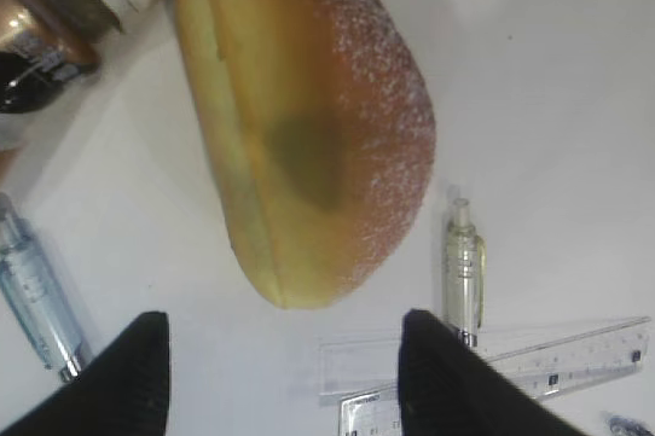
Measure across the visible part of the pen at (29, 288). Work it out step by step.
Actual span: about 1.7 cm
Edge pixels: (6, 300), (54, 276)
Span in the image = sqrt((54 - 6)^2 + (300 - 276)^2) = 54 px
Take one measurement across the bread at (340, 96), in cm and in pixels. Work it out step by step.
Actual span: about 5.7 cm
Edge pixels: (204, 131), (420, 76)
Span in the image = sqrt((420 - 204)^2 + (131 - 76)^2) = 223 px
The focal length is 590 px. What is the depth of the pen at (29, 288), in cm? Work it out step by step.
Depth = focal length * actual span / span in the image = 590 * 1.7 / 54 = 18.6 cm
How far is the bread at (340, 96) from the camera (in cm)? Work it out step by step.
Depth = focal length * actual span / span in the image = 590 * 5.7 / 223 = 15.1 cm
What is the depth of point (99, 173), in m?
0.19
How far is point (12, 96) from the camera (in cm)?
14.0
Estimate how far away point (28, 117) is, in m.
0.15
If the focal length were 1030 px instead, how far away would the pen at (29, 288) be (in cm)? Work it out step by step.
Depth = focal length * actual span / span in the image = 1030 * 1.7 / 54 = 32.4 cm
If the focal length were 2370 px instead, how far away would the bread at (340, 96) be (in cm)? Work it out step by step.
Depth = focal length * actual span / span in the image = 2370 * 5.7 / 223 = 60.6 cm
